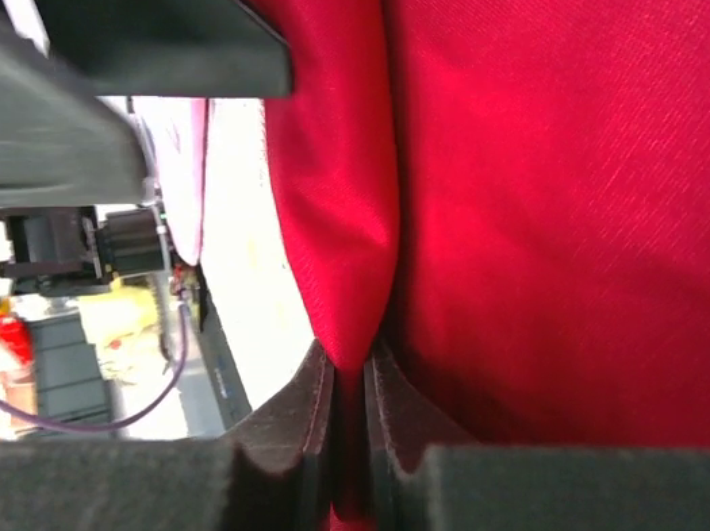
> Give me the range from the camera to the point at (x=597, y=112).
8.1 centimeters.
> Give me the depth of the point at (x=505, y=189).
10.1 centimeters.
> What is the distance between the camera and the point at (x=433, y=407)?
9.3 centimeters.
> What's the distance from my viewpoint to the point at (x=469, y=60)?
10.4 centimeters.
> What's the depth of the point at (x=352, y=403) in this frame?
12.0 centimeters.
